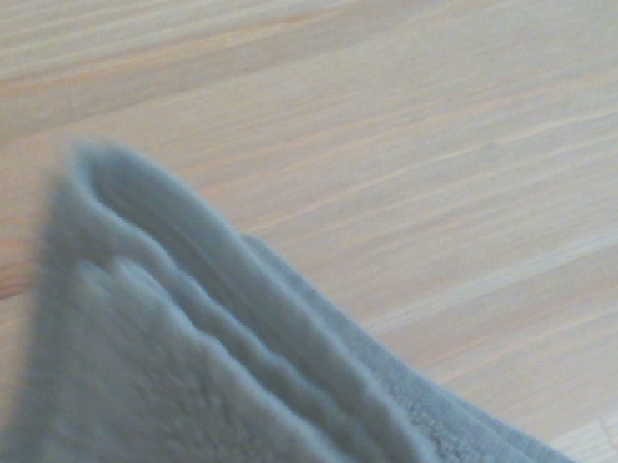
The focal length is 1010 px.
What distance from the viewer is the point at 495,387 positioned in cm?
29.1

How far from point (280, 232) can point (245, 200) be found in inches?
0.57

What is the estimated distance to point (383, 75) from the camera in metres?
0.336

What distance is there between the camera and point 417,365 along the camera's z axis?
29.1cm

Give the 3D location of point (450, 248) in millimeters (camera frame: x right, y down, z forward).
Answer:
(44, 5, 310)

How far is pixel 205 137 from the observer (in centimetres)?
31.3

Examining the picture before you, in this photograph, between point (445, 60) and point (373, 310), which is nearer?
point (373, 310)

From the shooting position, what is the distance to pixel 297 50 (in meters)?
0.334

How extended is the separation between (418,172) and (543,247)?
4.6cm

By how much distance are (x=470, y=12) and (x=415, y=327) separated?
0.123 m

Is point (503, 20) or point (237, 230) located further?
point (503, 20)

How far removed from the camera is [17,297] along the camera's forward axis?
0.280m

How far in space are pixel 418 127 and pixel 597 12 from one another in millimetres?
90

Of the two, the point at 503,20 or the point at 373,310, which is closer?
the point at 373,310

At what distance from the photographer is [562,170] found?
33.1cm

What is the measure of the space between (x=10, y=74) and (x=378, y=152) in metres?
0.115

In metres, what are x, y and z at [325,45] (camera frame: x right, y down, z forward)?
(0.006, -0.062, 0.337)

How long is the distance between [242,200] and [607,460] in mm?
130

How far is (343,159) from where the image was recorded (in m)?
0.318

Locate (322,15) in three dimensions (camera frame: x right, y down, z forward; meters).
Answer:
(0.005, -0.073, 0.343)

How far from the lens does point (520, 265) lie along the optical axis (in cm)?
31.2
